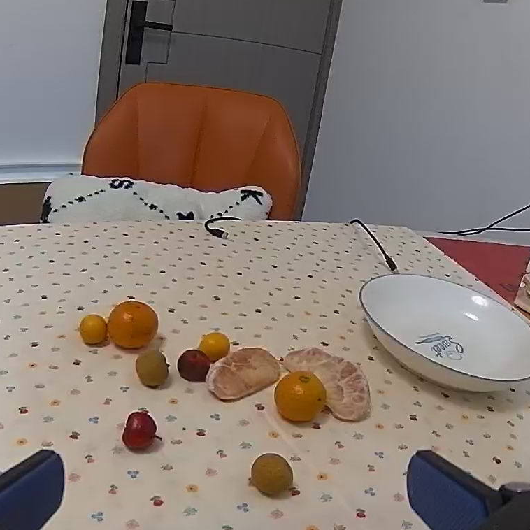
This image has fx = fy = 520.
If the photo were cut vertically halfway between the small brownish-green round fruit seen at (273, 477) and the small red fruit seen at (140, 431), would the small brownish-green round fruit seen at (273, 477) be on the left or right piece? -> right
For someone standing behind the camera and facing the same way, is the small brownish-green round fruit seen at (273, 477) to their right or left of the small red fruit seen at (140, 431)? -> right
